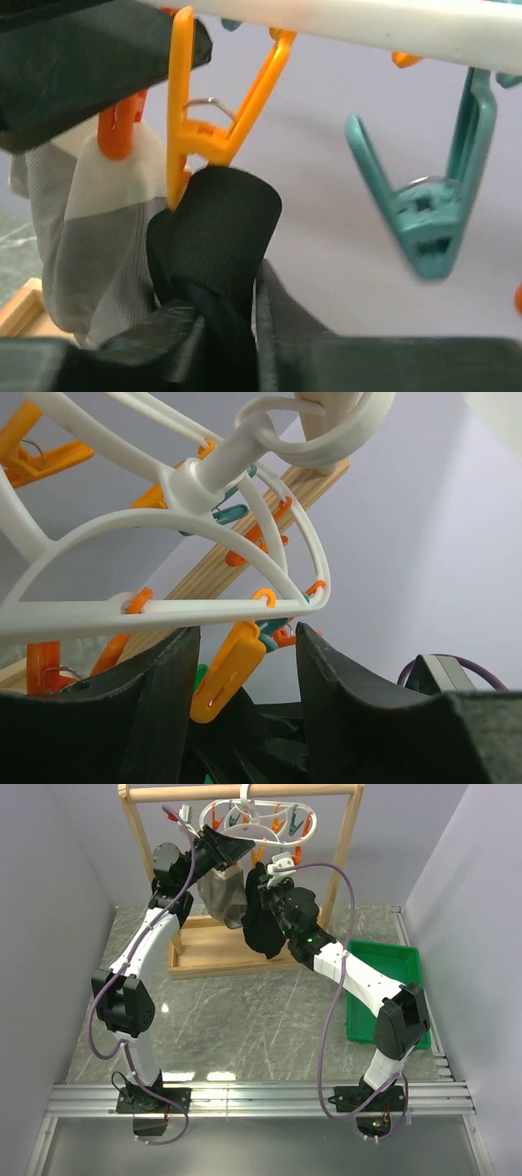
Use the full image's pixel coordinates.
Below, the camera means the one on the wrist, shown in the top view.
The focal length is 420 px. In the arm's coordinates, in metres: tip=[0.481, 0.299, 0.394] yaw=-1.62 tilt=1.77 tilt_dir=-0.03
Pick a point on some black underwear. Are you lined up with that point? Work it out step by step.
Black underwear: pixel (221, 224)
Going straight down, the gripper lands at: (240, 267)
Offset right in the image ≈ -0.006 m
Offset up in the image ≈ -0.014 m (as if seen from straight overhead; perspective puts the point's pixel above the landing spot)
Image right, in the arm's axes = (cos(yaw), sin(yaw)) = (cos(-1.62), sin(-1.62)) = (-0.049, -0.999)
Image up, in the arm's axes = (-sin(yaw), cos(yaw)) = (0.999, -0.049)
Move = offset right × image right + offset up × image up = -0.006 × (-0.049, -0.999) + (-0.014) × (0.999, -0.049) = (-0.014, 0.007) m
Goal = tip + move = (0.481, 0.299) + (-0.014, 0.007) = (0.467, 0.306) m
Distance to move = √((-0.014)² + 0.007²) = 0.016 m
Lined up (within 0.02 m)? 0.016 < 0.02, so yes
